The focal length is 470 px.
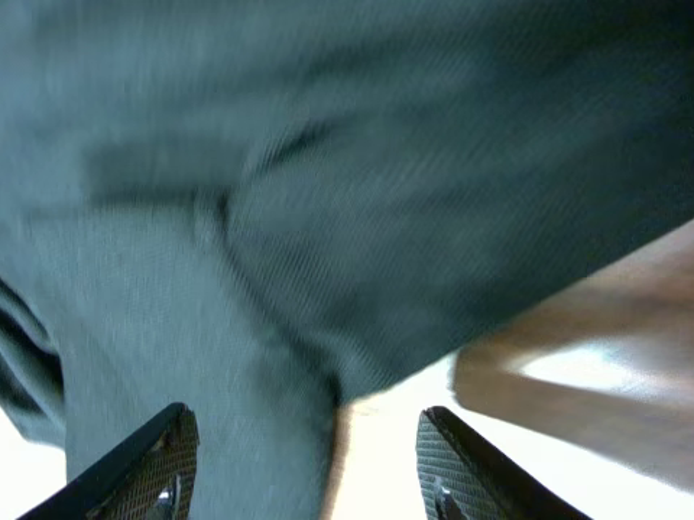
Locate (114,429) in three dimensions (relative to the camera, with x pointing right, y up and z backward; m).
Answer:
(-0.090, -0.066, -0.174)

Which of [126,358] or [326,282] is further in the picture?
[126,358]

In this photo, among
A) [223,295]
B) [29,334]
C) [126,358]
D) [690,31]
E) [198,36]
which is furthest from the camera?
[29,334]

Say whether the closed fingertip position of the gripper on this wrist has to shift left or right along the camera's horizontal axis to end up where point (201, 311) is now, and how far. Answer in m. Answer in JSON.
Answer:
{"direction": "left", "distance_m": 0.034}

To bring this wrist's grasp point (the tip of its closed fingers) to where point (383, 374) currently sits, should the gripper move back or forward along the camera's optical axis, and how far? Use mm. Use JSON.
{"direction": "forward", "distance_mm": 18}

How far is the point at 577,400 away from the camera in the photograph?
89mm

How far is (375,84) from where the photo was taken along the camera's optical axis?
8.9 cm

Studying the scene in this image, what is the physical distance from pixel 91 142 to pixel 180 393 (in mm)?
85

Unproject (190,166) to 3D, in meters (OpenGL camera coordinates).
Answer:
(-0.043, 0.025, -0.123)

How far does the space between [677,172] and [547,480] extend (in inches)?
2.50

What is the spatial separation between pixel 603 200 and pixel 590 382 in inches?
1.29

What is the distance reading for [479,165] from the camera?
0.277 ft

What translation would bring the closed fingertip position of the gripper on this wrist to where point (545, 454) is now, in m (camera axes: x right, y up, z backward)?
(0.048, -0.004, -0.002)

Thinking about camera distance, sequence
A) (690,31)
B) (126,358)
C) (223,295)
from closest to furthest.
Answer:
(690,31) → (223,295) → (126,358)

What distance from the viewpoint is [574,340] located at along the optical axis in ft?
0.284

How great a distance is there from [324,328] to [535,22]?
0.077 metres

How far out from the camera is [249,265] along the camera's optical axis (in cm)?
12.2

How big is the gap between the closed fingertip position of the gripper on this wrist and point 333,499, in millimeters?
56

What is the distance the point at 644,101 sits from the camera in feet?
0.231

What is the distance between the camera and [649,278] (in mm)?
78

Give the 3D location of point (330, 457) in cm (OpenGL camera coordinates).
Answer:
(-0.5, -5.5, -13.2)

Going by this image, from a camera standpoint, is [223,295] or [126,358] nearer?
[223,295]

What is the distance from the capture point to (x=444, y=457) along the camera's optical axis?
80mm

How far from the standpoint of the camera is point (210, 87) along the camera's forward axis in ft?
0.360

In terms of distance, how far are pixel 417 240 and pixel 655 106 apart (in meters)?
0.043

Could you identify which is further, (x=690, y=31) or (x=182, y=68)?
(x=182, y=68)

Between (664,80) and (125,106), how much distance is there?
0.122 metres
